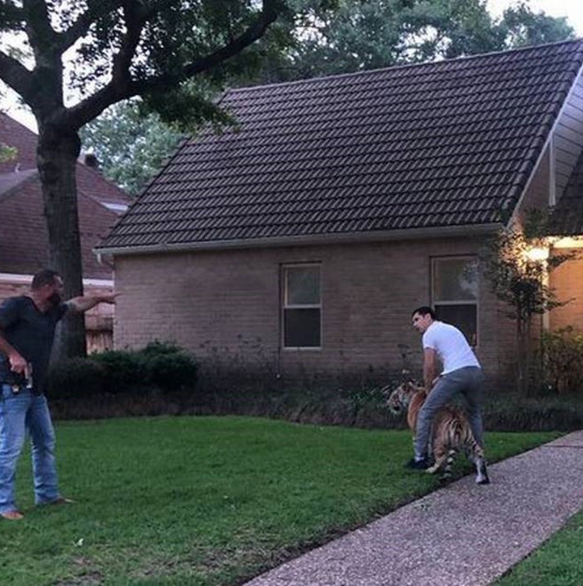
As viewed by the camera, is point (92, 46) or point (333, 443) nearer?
point (333, 443)

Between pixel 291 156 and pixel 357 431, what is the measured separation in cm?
782

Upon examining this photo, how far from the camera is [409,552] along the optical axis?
748 cm

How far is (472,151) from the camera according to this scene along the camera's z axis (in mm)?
18625

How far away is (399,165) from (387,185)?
564mm

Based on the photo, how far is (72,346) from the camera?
17828 millimetres

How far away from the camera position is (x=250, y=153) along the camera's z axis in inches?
856

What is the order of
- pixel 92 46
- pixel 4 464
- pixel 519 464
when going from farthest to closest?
1. pixel 92 46
2. pixel 519 464
3. pixel 4 464

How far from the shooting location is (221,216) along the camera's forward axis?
2011 centimetres

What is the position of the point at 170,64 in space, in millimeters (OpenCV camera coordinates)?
(-1895, -3594, 16969)

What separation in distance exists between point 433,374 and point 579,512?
1987 millimetres

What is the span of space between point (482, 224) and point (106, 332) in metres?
11.8

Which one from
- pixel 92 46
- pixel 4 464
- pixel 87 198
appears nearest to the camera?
pixel 4 464

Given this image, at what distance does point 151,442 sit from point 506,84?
35.0ft

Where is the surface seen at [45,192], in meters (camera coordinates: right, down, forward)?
(-4.01, -1.64, 17.59)

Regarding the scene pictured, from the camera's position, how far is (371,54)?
34375 mm

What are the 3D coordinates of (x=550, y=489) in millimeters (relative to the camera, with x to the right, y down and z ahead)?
(2344, 1773, 9750)

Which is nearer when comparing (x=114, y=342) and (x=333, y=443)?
(x=333, y=443)

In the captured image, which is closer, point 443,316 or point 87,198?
point 443,316

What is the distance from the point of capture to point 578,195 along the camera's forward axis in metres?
18.5

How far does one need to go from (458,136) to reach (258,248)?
13.4 feet

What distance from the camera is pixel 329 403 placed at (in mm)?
16422

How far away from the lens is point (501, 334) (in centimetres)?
1722
